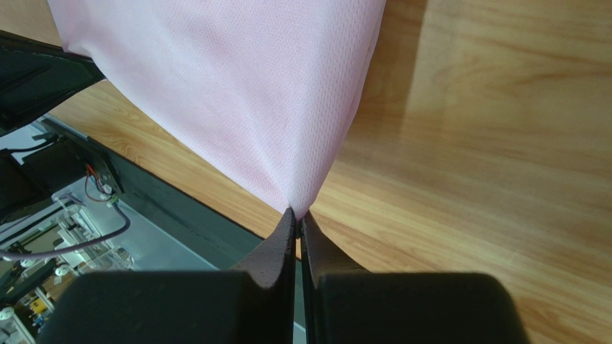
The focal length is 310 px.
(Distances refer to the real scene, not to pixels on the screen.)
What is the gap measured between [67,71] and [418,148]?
24.7 centimetres

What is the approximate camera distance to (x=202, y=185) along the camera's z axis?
11.57 inches

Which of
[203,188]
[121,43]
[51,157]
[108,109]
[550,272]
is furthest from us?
[51,157]

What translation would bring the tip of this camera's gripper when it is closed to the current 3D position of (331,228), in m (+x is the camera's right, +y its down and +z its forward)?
(0.020, 0.022, 0.060)

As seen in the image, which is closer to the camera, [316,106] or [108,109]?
[316,106]

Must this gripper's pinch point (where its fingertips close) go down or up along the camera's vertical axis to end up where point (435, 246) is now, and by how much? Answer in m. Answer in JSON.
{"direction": "down", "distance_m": 0.023}

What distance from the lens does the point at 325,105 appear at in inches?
5.18

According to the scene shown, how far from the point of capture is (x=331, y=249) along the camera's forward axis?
3.54 inches

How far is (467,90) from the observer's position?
111 mm

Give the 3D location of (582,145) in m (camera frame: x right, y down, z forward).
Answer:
(0.092, -0.008, 0.100)

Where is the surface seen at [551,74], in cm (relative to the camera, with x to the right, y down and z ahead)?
(7.8, -3.0, 9.5)

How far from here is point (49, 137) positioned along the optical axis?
0.474 m

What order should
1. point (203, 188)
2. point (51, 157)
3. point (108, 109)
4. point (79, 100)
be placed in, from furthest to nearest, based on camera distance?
point (51, 157)
point (79, 100)
point (108, 109)
point (203, 188)

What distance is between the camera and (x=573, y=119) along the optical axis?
0.322 ft

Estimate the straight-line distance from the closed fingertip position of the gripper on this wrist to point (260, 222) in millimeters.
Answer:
125

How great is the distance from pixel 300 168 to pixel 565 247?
11.3 centimetres

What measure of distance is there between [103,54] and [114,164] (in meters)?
0.238

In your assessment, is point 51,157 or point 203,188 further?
point 51,157

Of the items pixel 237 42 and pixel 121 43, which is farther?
pixel 121 43

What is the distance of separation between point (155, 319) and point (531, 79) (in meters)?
0.120

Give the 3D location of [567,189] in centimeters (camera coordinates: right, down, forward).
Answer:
(9.6, 0.7, 11.0)

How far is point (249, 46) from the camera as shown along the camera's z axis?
6.05 inches

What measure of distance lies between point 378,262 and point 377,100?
112 mm

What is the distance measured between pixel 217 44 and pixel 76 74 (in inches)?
5.38

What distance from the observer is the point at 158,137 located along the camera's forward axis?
0.957 feet

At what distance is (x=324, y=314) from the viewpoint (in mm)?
31

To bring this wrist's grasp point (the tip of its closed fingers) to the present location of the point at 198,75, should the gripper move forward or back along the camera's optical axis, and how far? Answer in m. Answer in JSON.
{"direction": "forward", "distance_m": 0.034}
